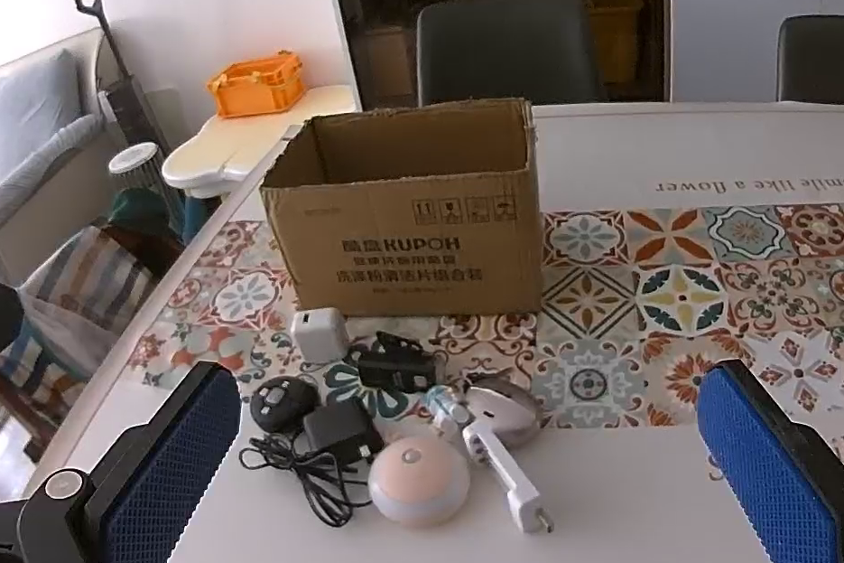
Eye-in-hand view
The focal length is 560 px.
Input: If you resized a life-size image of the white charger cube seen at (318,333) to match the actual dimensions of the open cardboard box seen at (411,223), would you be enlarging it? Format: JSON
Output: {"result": "yes"}
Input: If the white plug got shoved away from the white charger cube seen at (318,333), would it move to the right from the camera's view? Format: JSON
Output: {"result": "yes"}
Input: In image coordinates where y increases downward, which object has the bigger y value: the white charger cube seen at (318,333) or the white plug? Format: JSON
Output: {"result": "the white plug"}
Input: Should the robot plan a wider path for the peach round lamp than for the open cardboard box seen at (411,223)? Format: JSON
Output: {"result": "no"}
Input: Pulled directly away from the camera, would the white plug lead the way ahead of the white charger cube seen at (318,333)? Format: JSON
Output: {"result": "no"}
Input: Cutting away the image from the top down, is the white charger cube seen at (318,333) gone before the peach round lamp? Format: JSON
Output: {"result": "yes"}
